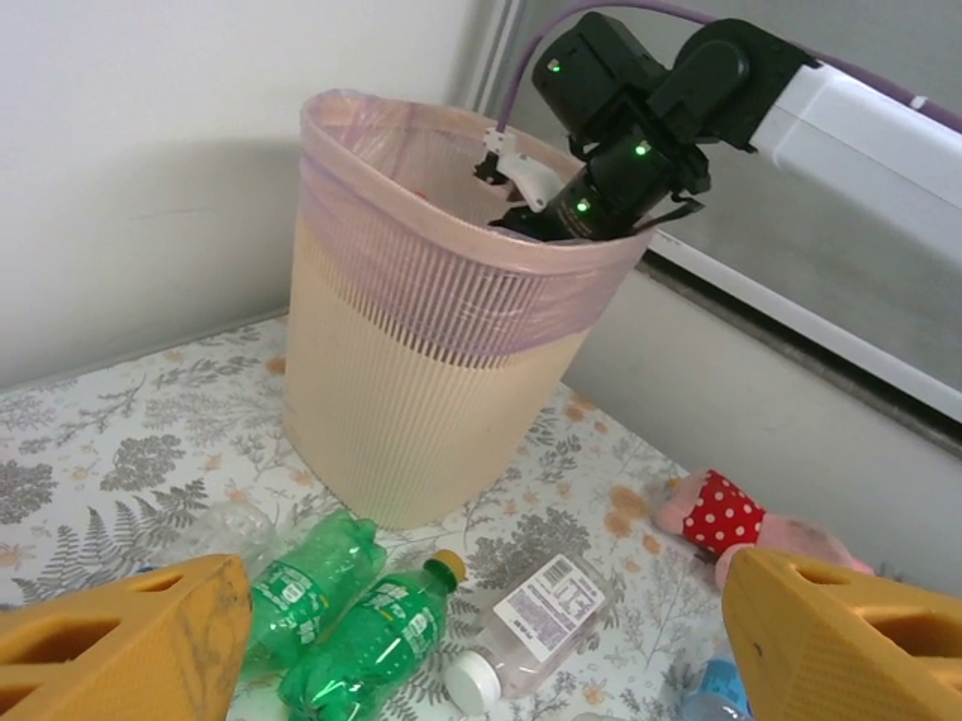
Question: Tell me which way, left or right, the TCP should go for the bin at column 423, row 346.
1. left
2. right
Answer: 1

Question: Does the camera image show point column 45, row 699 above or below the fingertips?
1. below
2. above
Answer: 1

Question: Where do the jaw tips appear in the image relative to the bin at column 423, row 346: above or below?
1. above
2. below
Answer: 2

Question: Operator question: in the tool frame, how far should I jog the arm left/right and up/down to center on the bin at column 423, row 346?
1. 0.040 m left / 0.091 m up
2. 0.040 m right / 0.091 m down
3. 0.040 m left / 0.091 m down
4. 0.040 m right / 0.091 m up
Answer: 3

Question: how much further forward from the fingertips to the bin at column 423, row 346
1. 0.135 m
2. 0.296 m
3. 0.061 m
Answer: 2

